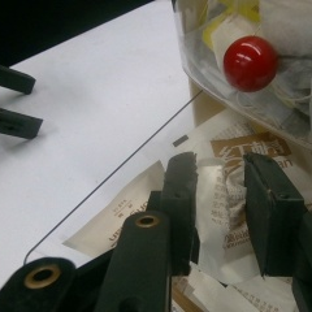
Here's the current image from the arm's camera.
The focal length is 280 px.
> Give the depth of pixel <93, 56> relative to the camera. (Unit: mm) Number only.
405
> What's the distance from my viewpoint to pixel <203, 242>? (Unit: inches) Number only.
3.4
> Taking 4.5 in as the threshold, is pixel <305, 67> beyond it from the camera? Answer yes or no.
No.
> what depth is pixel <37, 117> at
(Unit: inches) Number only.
11.9
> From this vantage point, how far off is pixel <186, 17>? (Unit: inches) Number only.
5.0
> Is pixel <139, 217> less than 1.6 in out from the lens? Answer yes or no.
No.
